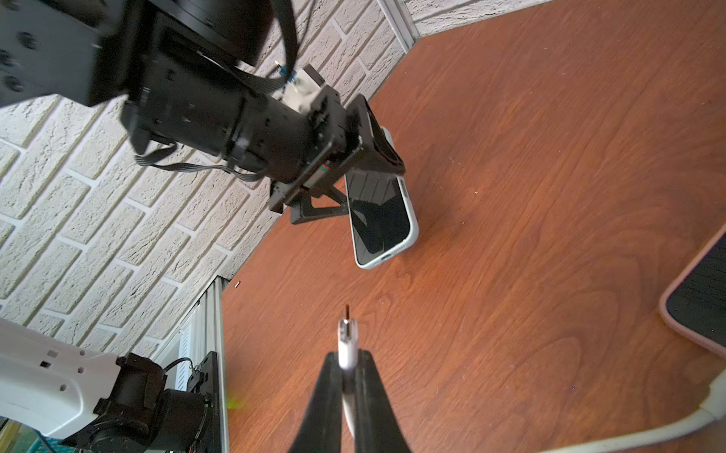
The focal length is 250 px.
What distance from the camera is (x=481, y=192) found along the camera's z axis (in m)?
0.27

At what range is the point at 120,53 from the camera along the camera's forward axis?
0.433 feet

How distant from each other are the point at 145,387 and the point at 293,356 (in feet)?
0.61

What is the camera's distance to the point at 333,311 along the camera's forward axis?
32.5 centimetres

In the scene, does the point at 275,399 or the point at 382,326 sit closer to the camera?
the point at 382,326

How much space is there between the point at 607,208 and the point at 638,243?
0.03 meters

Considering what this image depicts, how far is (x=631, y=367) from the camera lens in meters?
0.15

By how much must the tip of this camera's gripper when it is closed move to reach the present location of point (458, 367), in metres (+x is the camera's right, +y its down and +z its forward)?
(0.086, 0.058, 0.108)

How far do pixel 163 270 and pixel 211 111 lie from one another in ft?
1.82

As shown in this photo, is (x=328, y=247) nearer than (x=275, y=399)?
No

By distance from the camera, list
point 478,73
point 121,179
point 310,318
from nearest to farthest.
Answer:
point 310,318, point 478,73, point 121,179

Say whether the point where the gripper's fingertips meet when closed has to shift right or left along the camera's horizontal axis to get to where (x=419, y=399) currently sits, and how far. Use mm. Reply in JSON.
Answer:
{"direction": "right", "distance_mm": 57}

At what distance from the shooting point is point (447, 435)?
186 millimetres

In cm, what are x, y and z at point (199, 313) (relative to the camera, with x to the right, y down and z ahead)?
(-34.4, 19.5, 58.4)

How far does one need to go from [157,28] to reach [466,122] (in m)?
0.33

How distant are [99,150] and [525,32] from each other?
708 millimetres

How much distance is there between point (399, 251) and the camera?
24.8 centimetres

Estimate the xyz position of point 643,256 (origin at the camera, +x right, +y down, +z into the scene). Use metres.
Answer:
(0.193, 0.021, 0.167)

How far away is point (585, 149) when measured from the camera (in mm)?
223

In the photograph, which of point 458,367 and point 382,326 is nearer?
point 458,367

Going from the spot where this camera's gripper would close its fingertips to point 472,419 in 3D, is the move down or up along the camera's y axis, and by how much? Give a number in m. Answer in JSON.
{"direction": "down", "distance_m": 0.081}

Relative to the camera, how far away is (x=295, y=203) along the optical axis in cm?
26.6

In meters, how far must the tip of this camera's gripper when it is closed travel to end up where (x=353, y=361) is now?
0.02

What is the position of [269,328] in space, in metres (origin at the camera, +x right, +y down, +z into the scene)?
(-0.125, 0.153, 0.395)

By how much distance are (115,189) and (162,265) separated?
0.568 feet

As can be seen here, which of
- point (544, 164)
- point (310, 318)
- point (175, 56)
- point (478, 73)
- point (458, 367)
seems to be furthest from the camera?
point (478, 73)

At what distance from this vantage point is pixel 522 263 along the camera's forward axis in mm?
211
